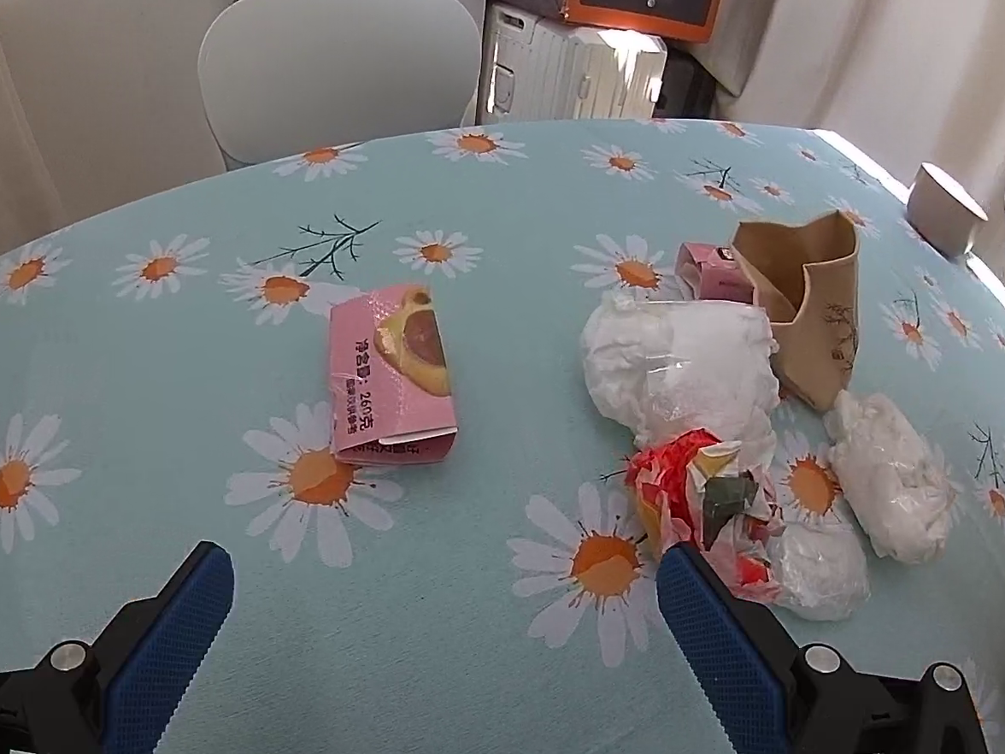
Width of the pink snack box at (389,373) please.
1. 6.4 centimeters 2. 9.9 centimeters 3. 15.3 centimeters 4. 4.2 centimeters

4

How long is the pink snack box at (389,373)?
1. 3.8 centimeters 2. 2.3 centimeters 3. 6.4 centimeters

3

